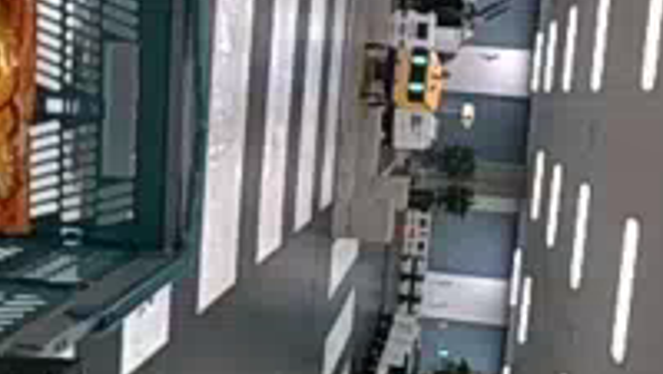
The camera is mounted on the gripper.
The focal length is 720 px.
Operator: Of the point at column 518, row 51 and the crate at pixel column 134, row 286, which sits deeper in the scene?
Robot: the point at column 518, row 51
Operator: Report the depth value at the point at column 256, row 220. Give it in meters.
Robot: about 4.09m
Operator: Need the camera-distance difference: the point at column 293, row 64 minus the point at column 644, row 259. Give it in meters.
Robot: about -1.22m
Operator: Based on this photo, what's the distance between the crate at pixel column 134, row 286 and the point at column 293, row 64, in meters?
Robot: about 4.18m
